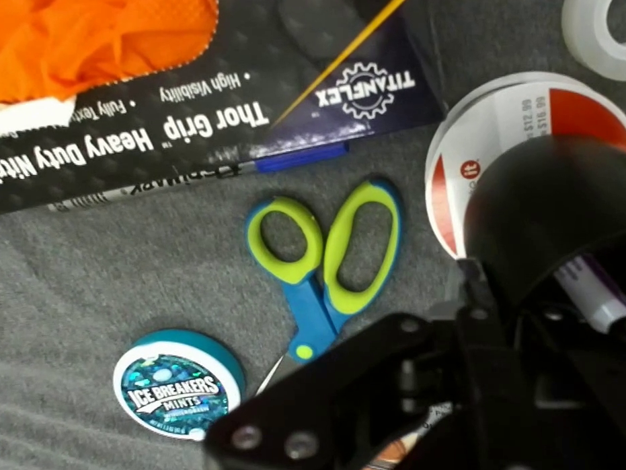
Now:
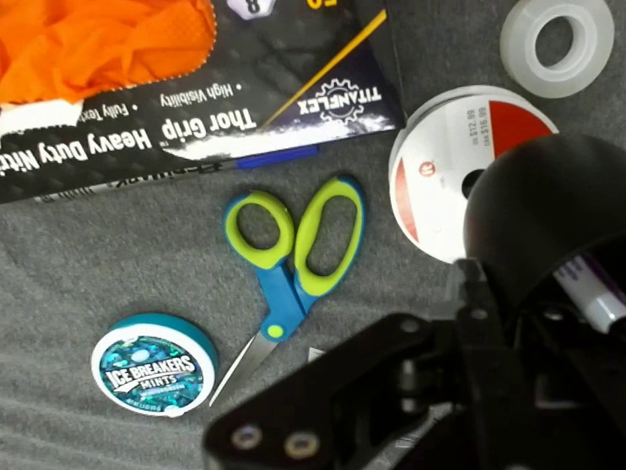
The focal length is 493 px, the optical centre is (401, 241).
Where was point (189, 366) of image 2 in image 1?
[213, 388]
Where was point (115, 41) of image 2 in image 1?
[104, 26]
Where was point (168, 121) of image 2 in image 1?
[170, 119]
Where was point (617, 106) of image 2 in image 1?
out of view
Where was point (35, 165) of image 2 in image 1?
[32, 172]
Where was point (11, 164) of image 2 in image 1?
[7, 171]
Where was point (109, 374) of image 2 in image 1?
[131, 393]
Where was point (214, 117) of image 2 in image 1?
[220, 113]
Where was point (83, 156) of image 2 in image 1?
[81, 160]
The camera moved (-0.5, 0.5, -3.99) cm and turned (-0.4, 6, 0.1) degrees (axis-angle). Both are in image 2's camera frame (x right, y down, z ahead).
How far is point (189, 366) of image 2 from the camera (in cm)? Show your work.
In image 1: (213, 388)
Lens distortion: small
Without the rotation = (213, 388) rotated by (0.4, -6, -0.1) degrees = (152, 392)
Shift in x = 152 − 189 = -37 px
Pixels from centre = 152 − 401 = -249 px
Depth = (focal length × move right − pixels from centre × move ahead) / shift = (493 × (-0.5) − (-249) × (-3.99)) / (-37) = (-246.5 − 993.51) / (-37) = -1240.01 / (-37) = 33.5 cm
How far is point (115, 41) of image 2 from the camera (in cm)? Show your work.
In image 1: (104, 26)
Lens distortion: small
Without the rotation = (104, 26) rotated by (0.4, -6, -0.1) degrees = (27, 6)
Shift in x = 27 − 115 = -88 px
Pixels from centre = 27 − 401 = -374 px
Depth = (focal length × move right − pixels from centre × move ahead) / shift = (493 × (-0.5) − (-374) × (-3.99)) / (-88) = (-246.5 − 1492.26) / (-88) = -1738.76 / (-88) = 19.8 cm
